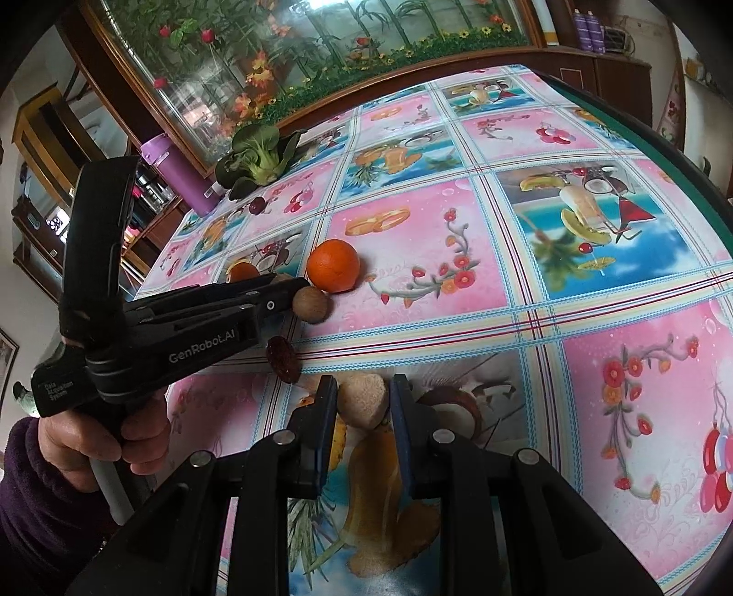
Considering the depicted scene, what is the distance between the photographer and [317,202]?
0.908 feet

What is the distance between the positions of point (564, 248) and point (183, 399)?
0.296m

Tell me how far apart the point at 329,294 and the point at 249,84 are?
4.373 feet

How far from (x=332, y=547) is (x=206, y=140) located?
1688 mm

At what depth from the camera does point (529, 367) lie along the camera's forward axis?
0.106m

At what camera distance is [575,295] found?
0.112 meters

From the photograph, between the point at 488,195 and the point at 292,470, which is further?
the point at 488,195

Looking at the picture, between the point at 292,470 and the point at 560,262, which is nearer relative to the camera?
the point at 292,470

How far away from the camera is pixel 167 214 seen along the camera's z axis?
1.242 metres

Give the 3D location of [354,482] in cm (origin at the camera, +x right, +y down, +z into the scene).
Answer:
(-0.4, 7.7, 10.9)

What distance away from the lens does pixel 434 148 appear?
0.253 metres

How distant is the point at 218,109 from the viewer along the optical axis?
3.330ft

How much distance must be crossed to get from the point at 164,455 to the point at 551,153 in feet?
1.201

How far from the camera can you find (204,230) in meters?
0.435

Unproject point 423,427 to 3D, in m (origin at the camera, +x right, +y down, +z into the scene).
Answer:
(0.020, 0.038, 0.085)

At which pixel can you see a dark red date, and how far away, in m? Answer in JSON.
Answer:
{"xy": [283, 359], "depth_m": 0.157}

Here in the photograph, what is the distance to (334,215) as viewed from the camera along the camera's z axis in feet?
0.800

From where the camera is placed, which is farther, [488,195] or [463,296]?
[488,195]
